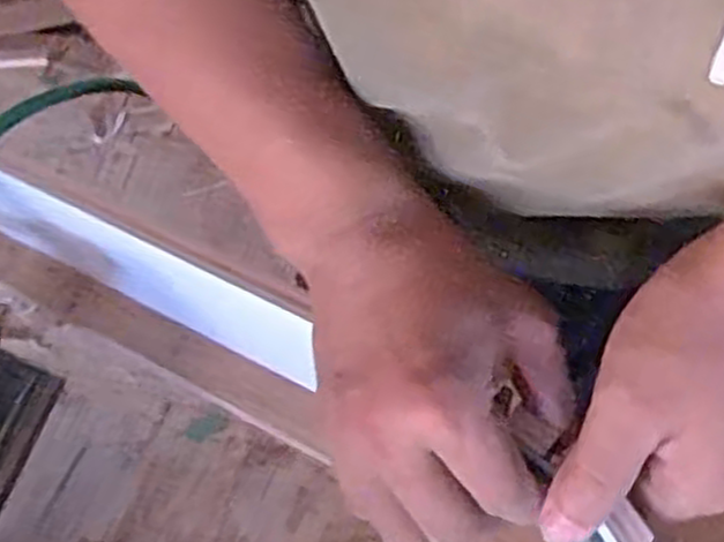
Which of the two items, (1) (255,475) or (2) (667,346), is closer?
(2) (667,346)

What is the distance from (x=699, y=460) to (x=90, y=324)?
324mm

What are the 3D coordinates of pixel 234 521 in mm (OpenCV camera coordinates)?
(-63, 126, 435)

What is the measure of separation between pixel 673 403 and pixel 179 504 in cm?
25.7

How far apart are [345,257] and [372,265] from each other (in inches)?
0.52

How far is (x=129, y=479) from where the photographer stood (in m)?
0.449

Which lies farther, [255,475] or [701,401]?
[255,475]

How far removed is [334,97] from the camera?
342mm

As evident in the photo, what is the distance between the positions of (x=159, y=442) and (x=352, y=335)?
18.1 cm

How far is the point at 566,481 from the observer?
0.307 m

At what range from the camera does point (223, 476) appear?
0.447 meters

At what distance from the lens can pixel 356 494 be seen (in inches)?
13.22

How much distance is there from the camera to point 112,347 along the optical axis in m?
0.480

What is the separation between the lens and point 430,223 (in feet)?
1.095

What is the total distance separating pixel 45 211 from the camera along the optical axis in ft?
1.528

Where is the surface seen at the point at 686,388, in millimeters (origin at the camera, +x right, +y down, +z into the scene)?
(109, 40, 293)

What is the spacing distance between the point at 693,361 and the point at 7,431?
0.293m

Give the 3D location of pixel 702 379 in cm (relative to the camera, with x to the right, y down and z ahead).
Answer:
(11.4, 3.7, 29.3)

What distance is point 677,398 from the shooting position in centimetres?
29.3

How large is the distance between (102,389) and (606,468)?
28.2cm
